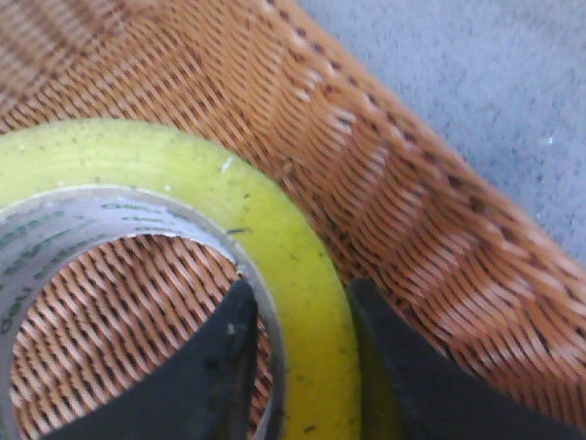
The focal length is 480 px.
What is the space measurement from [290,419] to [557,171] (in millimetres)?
181

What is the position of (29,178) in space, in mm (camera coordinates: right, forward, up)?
(-51, 94, 8)

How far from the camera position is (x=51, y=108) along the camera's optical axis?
0.259 m

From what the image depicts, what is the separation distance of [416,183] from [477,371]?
7.1 cm

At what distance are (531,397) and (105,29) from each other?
26.4 cm

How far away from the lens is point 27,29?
0.806 ft

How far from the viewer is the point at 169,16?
0.839ft

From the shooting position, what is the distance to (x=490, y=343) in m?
0.163

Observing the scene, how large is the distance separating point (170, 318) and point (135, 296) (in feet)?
0.063

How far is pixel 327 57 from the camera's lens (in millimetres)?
174

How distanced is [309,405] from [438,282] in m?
0.100

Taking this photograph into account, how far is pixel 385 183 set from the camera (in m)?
0.172

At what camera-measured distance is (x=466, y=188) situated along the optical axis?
14.8 centimetres

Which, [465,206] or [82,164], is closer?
[82,164]

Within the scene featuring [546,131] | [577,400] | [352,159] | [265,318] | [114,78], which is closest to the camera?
[265,318]

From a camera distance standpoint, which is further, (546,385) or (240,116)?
(240,116)

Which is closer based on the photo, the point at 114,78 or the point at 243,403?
the point at 243,403

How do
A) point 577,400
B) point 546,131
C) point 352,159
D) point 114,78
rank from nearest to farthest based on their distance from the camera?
point 577,400 < point 352,159 < point 546,131 < point 114,78

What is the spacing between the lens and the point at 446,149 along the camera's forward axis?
0.154m

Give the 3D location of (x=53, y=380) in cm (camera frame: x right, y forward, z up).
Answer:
(-10.2, 21.2, -6.8)

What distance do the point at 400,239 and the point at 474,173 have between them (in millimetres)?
39

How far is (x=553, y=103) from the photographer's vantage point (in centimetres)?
22.2

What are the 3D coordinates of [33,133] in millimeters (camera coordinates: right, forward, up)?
(-51, 96, 17)
